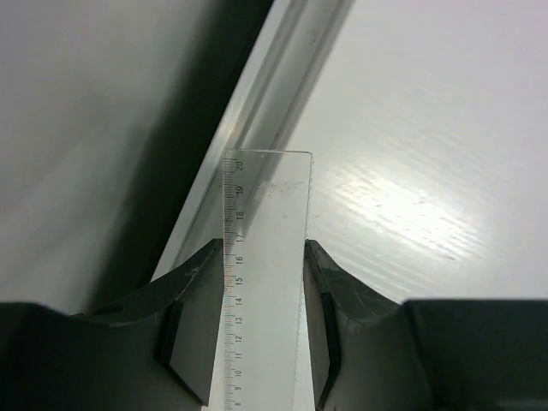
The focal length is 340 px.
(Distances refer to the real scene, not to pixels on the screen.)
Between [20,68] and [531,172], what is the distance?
0.308m

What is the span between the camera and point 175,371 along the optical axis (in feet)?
0.248

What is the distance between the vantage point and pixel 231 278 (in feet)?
0.464

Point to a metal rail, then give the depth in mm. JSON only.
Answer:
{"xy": [258, 112], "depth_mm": 200}

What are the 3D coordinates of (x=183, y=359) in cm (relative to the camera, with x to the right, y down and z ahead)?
(-2.3, 3.7, 8.3)

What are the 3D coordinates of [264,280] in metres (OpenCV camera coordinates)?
(-0.005, 0.030, 0.143)

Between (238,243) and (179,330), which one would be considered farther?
(238,243)

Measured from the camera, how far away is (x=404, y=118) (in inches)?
7.76

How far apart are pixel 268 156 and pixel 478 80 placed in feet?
0.485

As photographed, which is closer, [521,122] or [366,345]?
[366,345]

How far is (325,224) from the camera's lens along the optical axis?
20.6 centimetres

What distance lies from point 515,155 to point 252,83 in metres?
0.169

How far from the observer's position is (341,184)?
20.2 cm

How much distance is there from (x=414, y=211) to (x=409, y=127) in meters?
0.052

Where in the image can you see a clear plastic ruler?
(267, 197)

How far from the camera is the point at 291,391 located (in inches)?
6.47

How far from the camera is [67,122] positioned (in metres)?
0.189

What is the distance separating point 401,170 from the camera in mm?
203

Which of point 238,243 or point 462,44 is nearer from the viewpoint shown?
point 238,243
